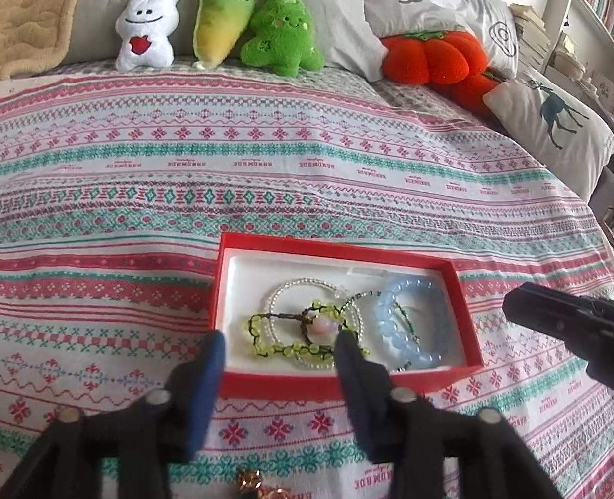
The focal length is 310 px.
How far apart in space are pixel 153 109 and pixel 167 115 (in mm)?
23

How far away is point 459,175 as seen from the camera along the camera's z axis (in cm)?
40.9

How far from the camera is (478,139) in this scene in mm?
437

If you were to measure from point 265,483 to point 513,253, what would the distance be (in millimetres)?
399

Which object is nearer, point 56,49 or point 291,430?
point 291,430

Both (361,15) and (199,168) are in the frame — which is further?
(361,15)

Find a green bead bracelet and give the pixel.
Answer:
(285, 346)

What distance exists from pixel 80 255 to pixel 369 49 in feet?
2.46

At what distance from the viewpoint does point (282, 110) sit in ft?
1.18

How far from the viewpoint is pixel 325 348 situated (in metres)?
0.17

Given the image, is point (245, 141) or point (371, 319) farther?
point (245, 141)

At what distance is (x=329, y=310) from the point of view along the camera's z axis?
7.42 inches

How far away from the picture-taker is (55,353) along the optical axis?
139 millimetres

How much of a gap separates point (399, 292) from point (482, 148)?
14.82 inches

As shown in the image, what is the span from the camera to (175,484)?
0.403ft

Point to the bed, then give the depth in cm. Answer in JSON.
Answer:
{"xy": [141, 227], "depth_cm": 21.6}

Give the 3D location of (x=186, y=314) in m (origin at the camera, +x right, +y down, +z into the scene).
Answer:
(-0.085, 0.046, 0.200)

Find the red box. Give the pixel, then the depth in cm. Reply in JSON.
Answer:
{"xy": [289, 386], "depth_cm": 15.2}

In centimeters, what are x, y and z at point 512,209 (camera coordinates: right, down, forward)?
(32.8, -6.5, 40.4)

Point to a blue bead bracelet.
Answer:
[407, 332]

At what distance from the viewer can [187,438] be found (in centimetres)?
6.2
